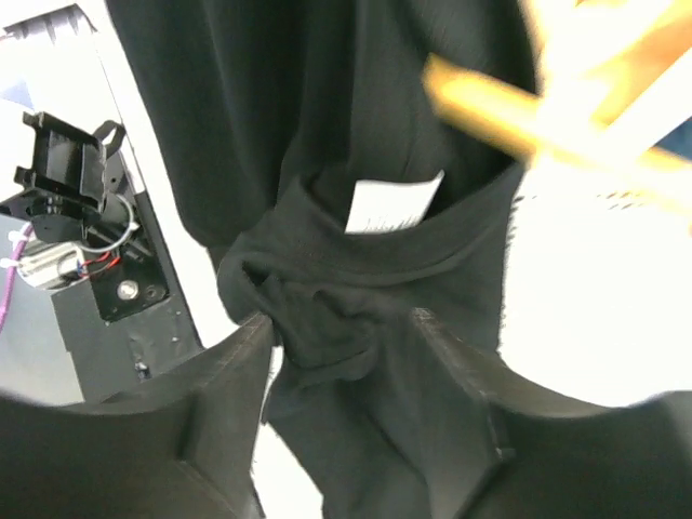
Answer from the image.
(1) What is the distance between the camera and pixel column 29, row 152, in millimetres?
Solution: From where the picture was taken, pixel column 29, row 152 is about 309 mm away.
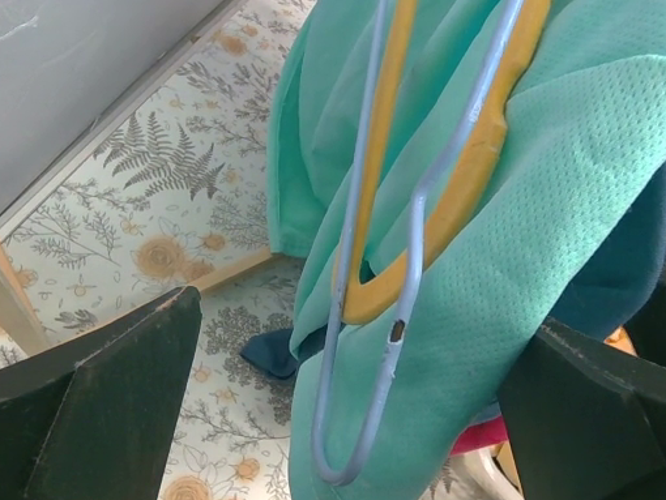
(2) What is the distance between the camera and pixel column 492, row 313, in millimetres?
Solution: From where the picture was taken, pixel column 492, row 313 is about 107 mm away.
